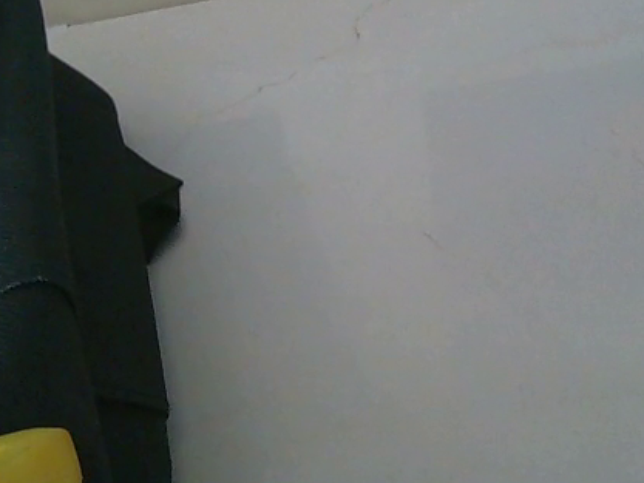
Input: Along the viewing direction, how far away is the surface at [615, 68] in centimetres? Return JSON.
Output: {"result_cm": 27.2}
Input: Would you say the surface at [215, 8] lies more than 20 centimeters from where the camera is? Return JSON.
Output: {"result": true}
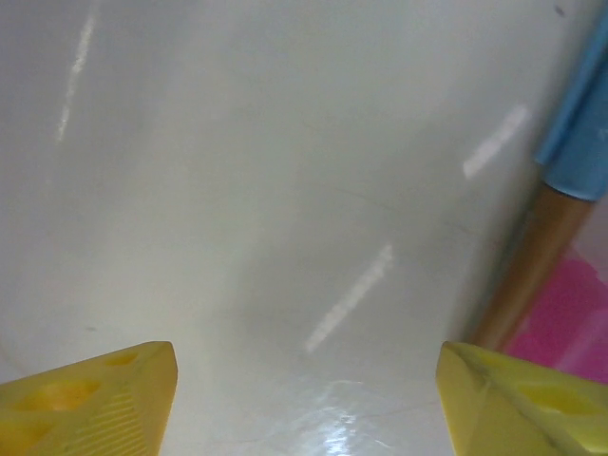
Input: Along the viewing direction, how far away is the surface at [85, 332] in centimetres? Return JSON.
Output: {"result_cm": 13.2}
Input: Would you say the surface at [377, 427] lies more than 7 centimeters from where the camera is? Return JSON.
Output: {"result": true}
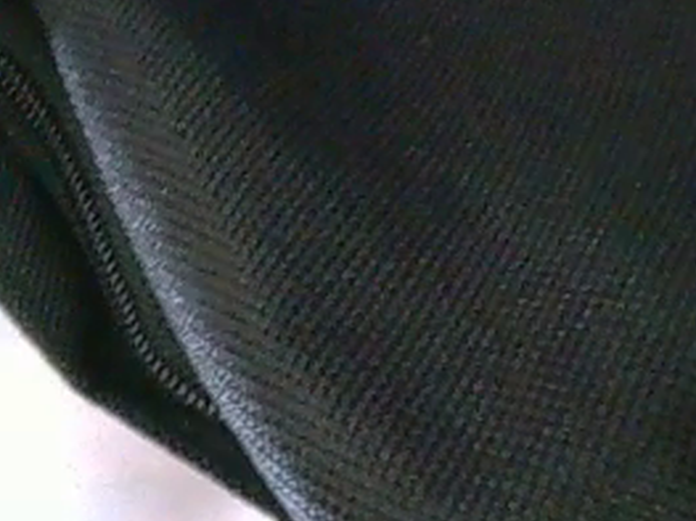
Input: Along the viewing direction, how far away is the surface at [461, 244] in centimetres? Return JSON.
Output: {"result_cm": 9.3}
Input: Would you say the surface at [403, 466] lies more than 20 centimeters from where the camera is? Return JSON.
Output: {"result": false}
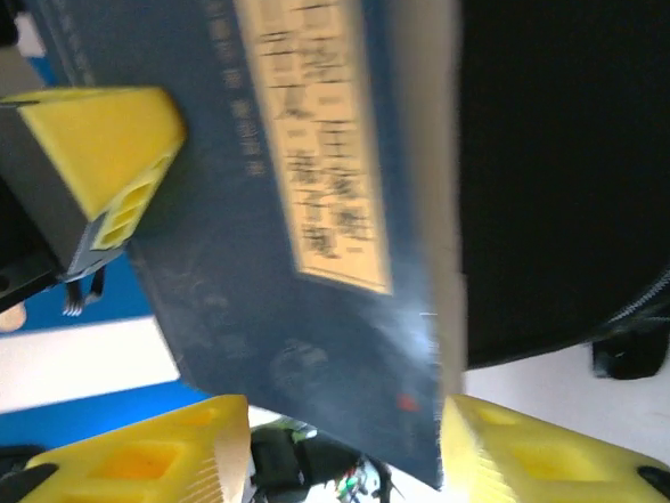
Input: Along the viewing direction, how far away is the surface at [332, 82] in centimetres? Return JSON.
Output: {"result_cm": 10.1}
Input: Would you say the surface at [255, 106] lies more than 30 centimeters from where the camera is? Return JSON.
Output: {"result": false}
